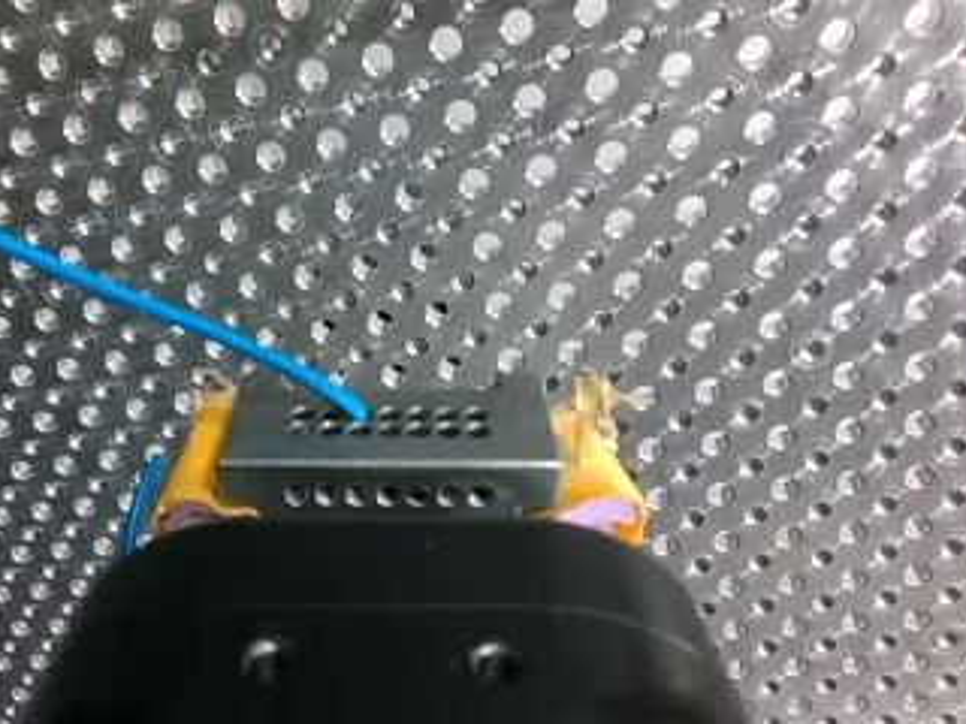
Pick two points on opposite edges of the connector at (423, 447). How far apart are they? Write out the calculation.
Actual size ≈ 4.5 cm
Edge pixels: (212, 447), (556, 447)
Size in the image = 556 − 212 = 344 px
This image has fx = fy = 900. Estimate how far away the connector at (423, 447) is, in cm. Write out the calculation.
Depth = focal length × actual size / size in the image = 900 × 4.5 / 344 = 11.8 cm
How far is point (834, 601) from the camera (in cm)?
32.1
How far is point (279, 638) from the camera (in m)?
0.076
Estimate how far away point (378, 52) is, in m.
0.261
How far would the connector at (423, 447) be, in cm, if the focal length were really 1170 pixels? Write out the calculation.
Depth = focal length × actual size / size in the image = 1170 × 4.5 / 344 = 15.3 cm
